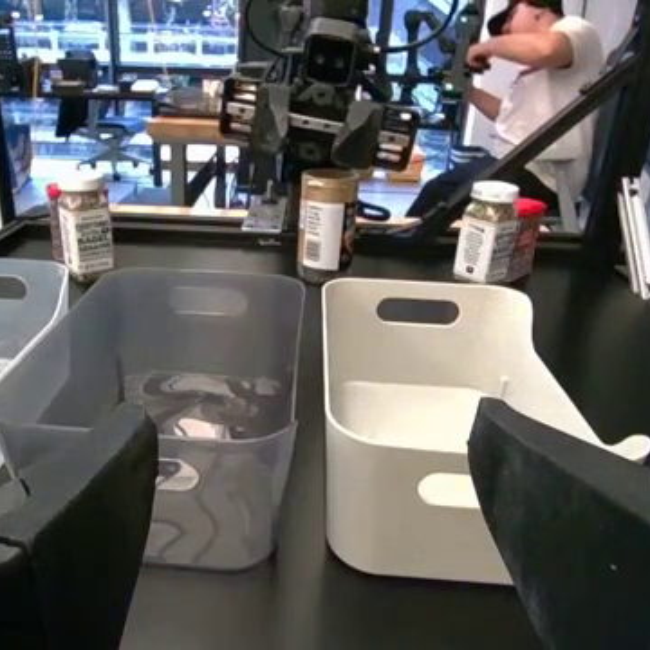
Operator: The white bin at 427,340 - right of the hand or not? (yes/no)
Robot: Yes
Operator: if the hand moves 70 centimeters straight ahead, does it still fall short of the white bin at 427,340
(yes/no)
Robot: No
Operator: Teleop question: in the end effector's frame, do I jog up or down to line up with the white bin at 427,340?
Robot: Down
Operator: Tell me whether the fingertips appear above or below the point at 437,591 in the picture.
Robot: Above
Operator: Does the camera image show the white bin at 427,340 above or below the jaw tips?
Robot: Above
